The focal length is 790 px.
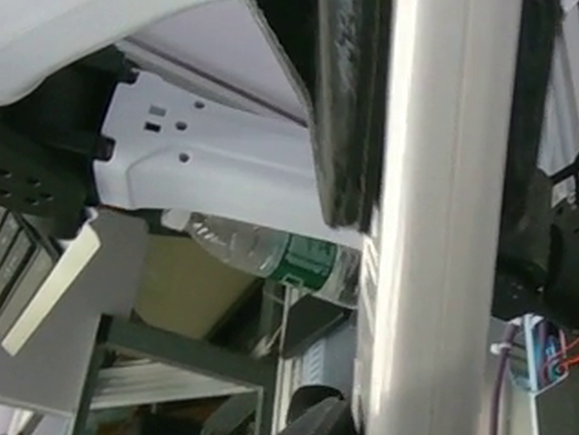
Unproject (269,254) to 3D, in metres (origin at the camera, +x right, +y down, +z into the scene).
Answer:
(-0.016, 0.038, 0.805)

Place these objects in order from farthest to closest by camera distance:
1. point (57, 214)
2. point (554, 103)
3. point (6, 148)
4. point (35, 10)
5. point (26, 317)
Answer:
point (26, 317), point (554, 103), point (57, 214), point (6, 148), point (35, 10)

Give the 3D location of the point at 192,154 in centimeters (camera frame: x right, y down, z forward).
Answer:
(-5.0, -3.3, 46.7)

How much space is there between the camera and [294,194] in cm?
47.2

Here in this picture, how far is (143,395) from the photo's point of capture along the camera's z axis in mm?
2600

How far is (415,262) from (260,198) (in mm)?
368

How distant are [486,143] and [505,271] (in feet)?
1.222

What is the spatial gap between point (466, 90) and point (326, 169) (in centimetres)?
2.6

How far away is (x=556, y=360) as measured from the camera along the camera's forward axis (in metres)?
0.545

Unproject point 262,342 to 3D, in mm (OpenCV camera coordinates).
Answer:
(-87, 442, 2860)

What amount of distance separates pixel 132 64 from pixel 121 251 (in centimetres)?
213.3

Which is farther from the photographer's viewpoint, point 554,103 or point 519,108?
point 554,103

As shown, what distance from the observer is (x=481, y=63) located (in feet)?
0.342

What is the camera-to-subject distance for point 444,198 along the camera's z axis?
0.347ft

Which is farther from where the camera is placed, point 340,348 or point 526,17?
point 340,348

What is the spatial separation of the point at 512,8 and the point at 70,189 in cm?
38.5

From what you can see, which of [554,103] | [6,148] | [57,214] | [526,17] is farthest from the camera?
[554,103]

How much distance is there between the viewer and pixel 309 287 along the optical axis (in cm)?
83.3

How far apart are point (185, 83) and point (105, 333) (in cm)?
169.3

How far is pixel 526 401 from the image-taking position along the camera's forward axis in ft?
1.840

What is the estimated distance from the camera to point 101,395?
8.347 feet

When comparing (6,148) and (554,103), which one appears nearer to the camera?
(6,148)

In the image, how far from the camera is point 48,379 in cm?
235.3
